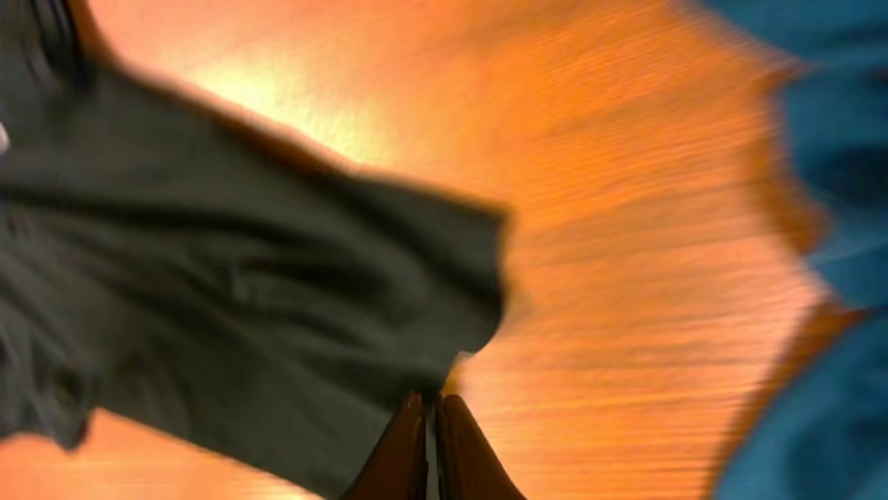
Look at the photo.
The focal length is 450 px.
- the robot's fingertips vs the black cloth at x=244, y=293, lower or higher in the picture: lower
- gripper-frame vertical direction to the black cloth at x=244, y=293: down
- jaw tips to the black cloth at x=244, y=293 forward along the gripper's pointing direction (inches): 8.6
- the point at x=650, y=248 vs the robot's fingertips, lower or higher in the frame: higher
